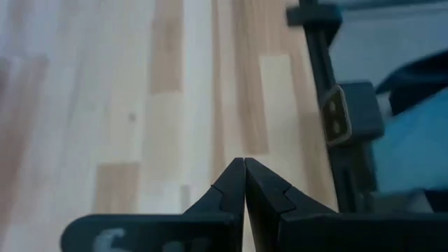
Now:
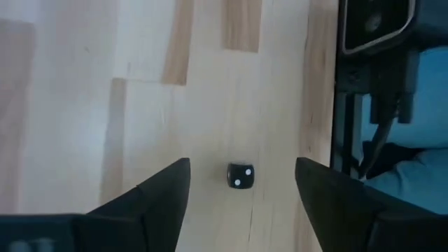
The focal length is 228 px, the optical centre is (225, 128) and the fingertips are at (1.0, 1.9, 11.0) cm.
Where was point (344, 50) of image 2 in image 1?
[327, 142]
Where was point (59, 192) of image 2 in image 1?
out of view
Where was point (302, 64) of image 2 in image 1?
[302, 154]
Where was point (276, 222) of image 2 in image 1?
out of view
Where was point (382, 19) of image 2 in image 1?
[339, 126]
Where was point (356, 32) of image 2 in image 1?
[329, 132]
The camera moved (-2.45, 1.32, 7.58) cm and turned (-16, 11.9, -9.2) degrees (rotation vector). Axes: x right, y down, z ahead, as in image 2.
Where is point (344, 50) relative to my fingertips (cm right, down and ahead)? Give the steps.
In image 1: (327, 142)
Lens distortion: small
With the camera's turn undone = (327, 142) rotated by (16, -11.9, 9.2) degrees = (277, 91)
Parallax in x = 277 - 344 = -67 px
Pixels from centre = 277 - 225 = 52 px
Depth = (focal length · move right - pixels from centre · move ahead) / parallax = (228 · (-2.45) - 52 · 7.58) / (-67) = (-558.6 - 394.16) / (-67) = -952.76 / (-67) = 14.2 cm
Right of the camera = (x - centre x) · depth / focal length = (344 - 225) · 14.2 / 228 = 7.4 cm
Down from the camera = (y - centre y) · depth / focal length = (50 - 128) · 14.2 / 228 = -4.9 cm
From the fingertips = (right, down, depth) - fingertips = (7.4, -4.9, 14.2) - (1.0, 1.9, 11.0) = (6.4, -6.8, 3.2) cm
Between the fingers? no
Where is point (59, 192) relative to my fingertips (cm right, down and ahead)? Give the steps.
In image 1: out of view, so can't triangulate
Depth ≈ 12.7 cm
Right of the camera ≈ -9.4 cm
Down from the camera ≈ 3.6 cm
From the fingertips = (right, down, depth) - fingertips = (-9.4, 3.6, 12.7) - (1.0, 1.9, 11.0) = (-10.4, 1.7, 1.7) cm
Between the fingers? no
